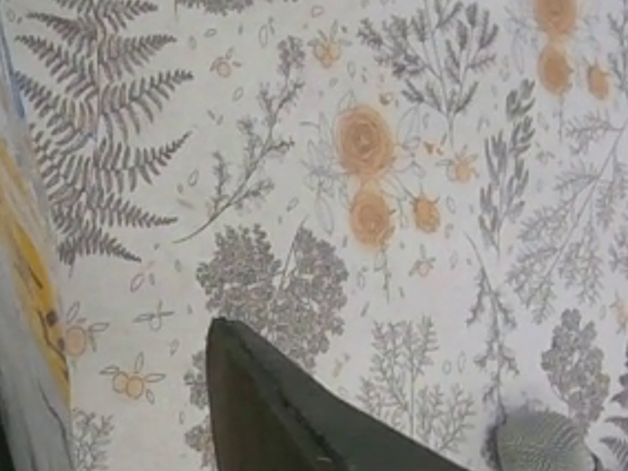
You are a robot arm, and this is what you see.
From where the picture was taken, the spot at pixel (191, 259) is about 459 millimeters away.
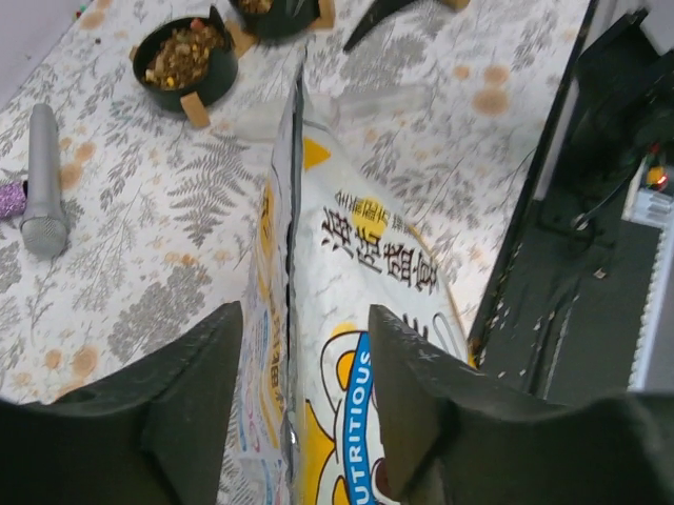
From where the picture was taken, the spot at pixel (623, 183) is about 464 millimeters away.
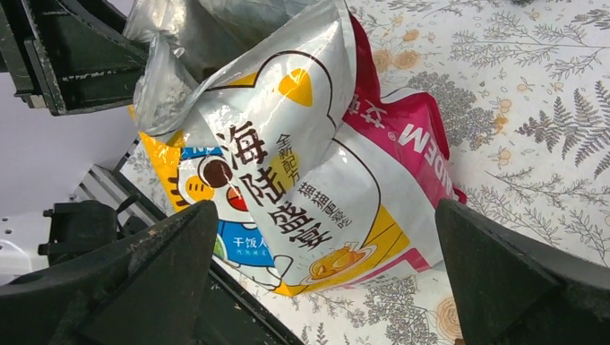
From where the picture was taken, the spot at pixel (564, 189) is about 337 millimeters away.
